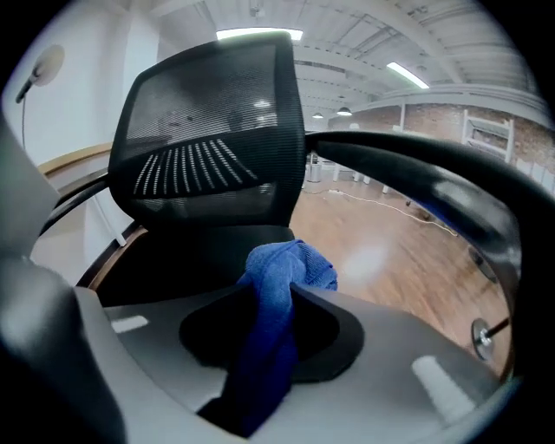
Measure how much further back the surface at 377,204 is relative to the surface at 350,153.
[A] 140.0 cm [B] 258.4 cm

[A] 140.0 cm

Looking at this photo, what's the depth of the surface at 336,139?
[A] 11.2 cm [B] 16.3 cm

[A] 11.2 cm

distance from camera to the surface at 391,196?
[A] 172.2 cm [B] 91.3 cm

[A] 172.2 cm

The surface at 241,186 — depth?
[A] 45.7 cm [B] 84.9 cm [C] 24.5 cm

[C] 24.5 cm

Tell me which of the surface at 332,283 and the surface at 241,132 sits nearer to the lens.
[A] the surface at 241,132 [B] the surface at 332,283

[B] the surface at 332,283

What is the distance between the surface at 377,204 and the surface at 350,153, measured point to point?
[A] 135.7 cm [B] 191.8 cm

[B] 191.8 cm

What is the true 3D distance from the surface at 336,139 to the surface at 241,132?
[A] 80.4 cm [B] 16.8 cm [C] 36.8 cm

[B] 16.8 cm

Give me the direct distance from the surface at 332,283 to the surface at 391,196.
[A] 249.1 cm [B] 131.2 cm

[A] 249.1 cm

